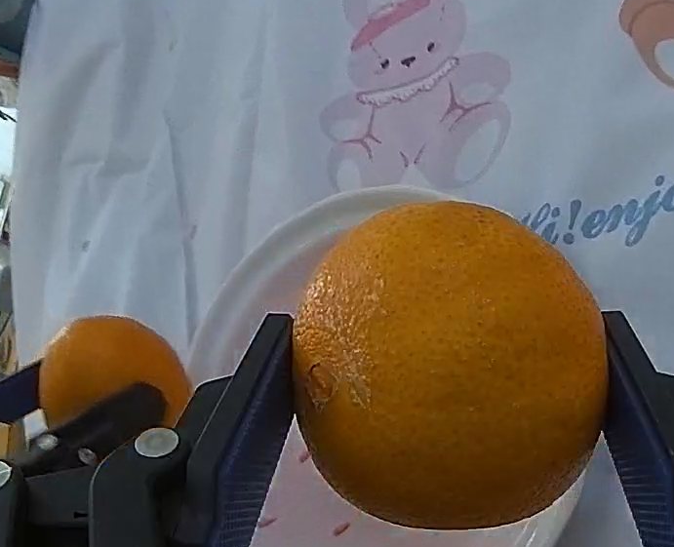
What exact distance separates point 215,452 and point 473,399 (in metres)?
0.038

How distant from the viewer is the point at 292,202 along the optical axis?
0.324 m

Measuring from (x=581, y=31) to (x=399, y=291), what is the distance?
0.659 feet

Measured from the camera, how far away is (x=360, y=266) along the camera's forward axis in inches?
3.96

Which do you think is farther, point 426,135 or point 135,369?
point 426,135

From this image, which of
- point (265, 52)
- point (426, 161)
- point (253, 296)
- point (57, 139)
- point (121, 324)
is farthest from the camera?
point (57, 139)

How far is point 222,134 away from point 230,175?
3.5 centimetres

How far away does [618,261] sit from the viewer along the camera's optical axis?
0.663ft

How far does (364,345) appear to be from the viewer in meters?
0.093

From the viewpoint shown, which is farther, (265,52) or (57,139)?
(57,139)

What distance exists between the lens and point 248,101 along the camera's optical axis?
0.370 metres

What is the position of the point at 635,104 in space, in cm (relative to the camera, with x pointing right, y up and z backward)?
(11.7, 6.5, -20.9)

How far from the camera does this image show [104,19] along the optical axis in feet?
1.528

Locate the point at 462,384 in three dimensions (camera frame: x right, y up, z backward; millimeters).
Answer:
(18, -17, -86)

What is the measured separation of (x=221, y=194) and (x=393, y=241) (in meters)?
0.277

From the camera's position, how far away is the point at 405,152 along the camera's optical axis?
0.948 ft

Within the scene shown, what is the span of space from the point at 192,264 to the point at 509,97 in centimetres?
21.0

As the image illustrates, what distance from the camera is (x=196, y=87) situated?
1.351 feet

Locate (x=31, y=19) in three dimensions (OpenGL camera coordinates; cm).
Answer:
(-29.1, 21.4, -46.7)

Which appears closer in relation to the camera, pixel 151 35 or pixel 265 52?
pixel 265 52

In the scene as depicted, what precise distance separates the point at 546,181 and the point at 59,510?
0.696ft

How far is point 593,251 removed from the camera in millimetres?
211

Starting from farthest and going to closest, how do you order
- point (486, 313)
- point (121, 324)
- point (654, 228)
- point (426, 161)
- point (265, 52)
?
point (265, 52)
point (426, 161)
point (121, 324)
point (654, 228)
point (486, 313)
